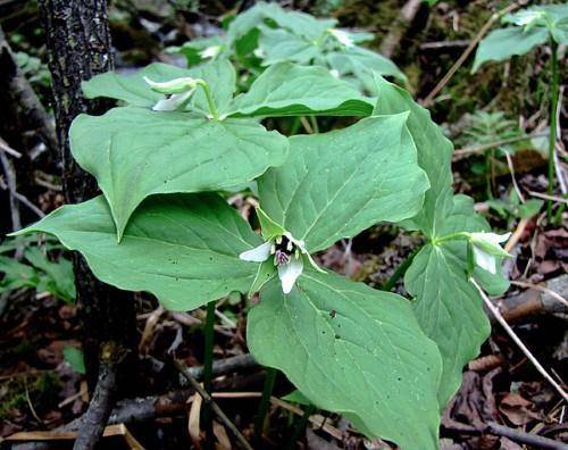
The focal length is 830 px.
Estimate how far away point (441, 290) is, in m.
0.483
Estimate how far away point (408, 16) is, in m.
0.974
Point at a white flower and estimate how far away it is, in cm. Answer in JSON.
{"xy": [282, 258], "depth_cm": 43.1}
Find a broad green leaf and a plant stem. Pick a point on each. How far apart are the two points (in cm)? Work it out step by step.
Broad green leaf: at (161, 247), depth ≈ 45.2 cm
Plant stem: at (553, 126), depth ≈ 66.0 cm
Offset across the image ≈ 29.4 cm
Depth offset = 66.0 - 45.2 = 20.8 cm
Total distance = sqrt(offset across the image^2 + depth offset^2) = sqrt(29.4^2 + 20.8^2) = 36.0 cm
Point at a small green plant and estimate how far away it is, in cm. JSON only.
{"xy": [491, 135], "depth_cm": 76.1}
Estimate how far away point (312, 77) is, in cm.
52.0
